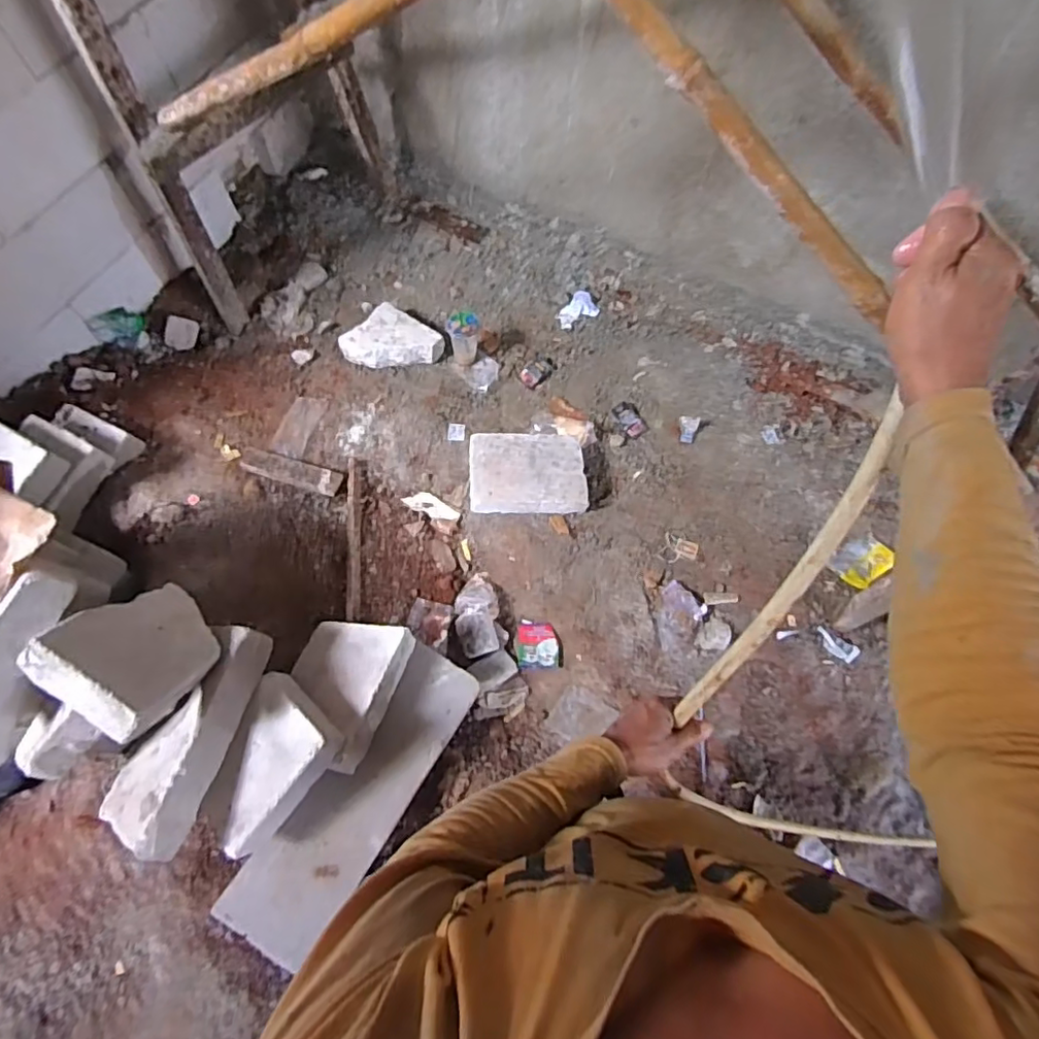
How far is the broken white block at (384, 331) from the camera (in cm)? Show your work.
Edge pixels: (337, 338), (444, 338)
Actual size ≈ 30.6 cm
Size in pixels = 444 - 337 = 107 px
Focal length ≈ 610 px
Depth = focal length · actual size / size in pixels = 610 · 30.6 / 107 = 174.4 cm
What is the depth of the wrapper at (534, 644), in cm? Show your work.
Edge pixels: (537, 621), (537, 669)
Actual size ≈ 11.3 cm
Size in pixels = 669 - 621 = 48 px
Depth = focal length · actual size / size in pixels = 610 · 11.3 / 48 = 143.6 cm
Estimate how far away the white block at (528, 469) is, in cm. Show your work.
Edge pixels: (468, 477), (587, 477)
Actual size ≈ 30.7 cm
Size in pixels = 587 - 468 = 119 px
Depth = focal length · actual size / size in pixels = 610 · 30.7 / 119 = 157.4 cm
